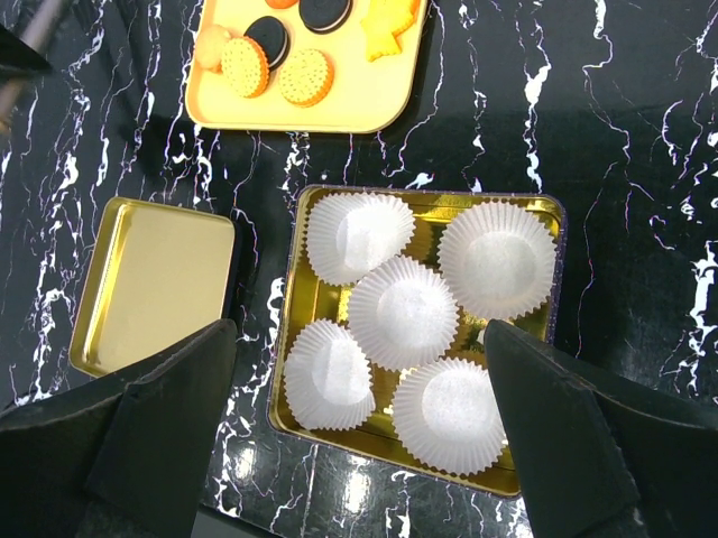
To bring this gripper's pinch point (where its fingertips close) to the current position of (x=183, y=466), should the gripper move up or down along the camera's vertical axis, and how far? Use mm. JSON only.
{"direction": "down", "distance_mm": 28}

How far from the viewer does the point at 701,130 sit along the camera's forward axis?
0.855 ft

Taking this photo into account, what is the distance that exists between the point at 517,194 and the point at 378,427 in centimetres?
17.9

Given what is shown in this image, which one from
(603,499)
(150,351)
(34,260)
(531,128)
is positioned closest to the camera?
(603,499)

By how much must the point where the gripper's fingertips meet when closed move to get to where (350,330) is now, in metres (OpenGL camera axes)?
(-0.007, -0.018, -0.145)

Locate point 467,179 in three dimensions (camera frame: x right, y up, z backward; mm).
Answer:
(74, 67, -312)

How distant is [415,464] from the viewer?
10.62 inches

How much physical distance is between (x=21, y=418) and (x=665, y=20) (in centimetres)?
36.7

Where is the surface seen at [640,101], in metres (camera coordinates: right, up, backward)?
(0.175, 0.109, -0.274)

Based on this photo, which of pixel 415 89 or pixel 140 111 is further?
pixel 140 111

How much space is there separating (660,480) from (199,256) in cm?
39.1

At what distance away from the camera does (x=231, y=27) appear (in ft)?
1.34

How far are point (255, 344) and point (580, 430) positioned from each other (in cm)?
31.6

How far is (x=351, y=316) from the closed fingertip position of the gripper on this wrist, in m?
0.14

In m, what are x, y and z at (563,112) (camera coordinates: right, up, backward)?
(0.134, 0.108, -0.292)

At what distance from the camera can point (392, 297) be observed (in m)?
0.29

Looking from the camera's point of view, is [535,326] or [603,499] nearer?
[603,499]

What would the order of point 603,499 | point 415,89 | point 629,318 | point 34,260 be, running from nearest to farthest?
point 603,499, point 629,318, point 415,89, point 34,260

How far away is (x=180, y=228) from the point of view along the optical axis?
412mm

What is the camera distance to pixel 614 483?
0.07m

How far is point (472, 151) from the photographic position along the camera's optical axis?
31.3 centimetres

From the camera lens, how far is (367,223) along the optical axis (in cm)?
29.9

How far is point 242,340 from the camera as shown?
375 mm

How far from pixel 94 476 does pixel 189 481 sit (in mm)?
42

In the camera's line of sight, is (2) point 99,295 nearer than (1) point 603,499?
No

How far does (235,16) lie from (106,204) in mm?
231

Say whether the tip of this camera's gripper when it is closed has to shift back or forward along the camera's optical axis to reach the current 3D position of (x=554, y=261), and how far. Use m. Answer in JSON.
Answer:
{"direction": "forward", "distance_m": 0.093}
